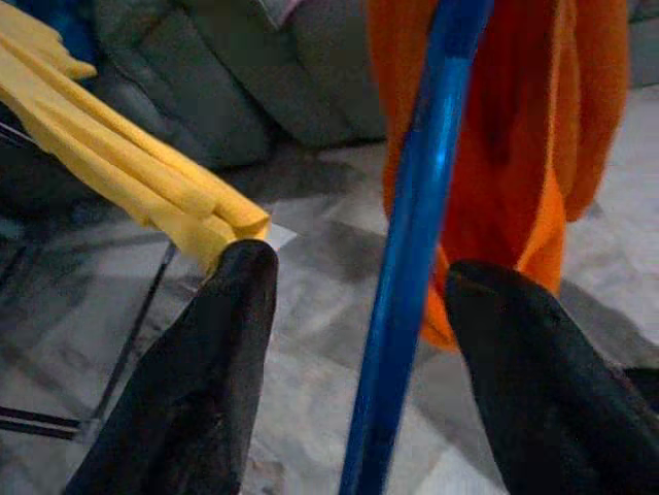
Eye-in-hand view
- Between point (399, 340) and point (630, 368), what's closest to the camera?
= point (399, 340)
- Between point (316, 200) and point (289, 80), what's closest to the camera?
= point (289, 80)
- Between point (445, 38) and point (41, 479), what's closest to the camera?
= point (445, 38)
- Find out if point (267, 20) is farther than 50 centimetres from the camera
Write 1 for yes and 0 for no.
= 1
